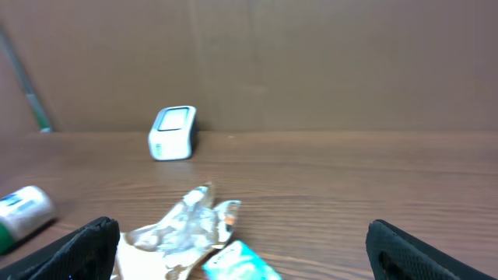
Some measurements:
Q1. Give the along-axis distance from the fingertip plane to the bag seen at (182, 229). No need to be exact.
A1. 7 in

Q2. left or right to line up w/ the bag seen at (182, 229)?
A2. Left

